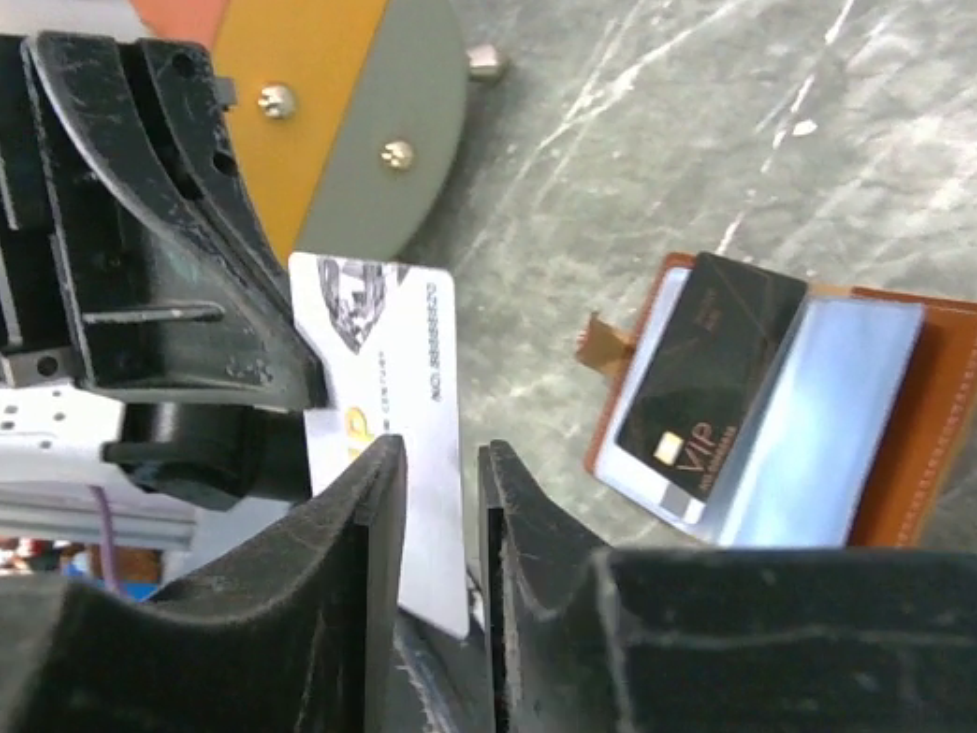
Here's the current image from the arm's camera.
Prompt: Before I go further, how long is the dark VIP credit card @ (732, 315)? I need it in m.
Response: approximately 0.084 m

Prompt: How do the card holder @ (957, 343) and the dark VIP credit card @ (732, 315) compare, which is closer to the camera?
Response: the card holder

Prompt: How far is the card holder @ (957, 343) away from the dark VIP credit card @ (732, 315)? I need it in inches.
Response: approximately 3.6 in

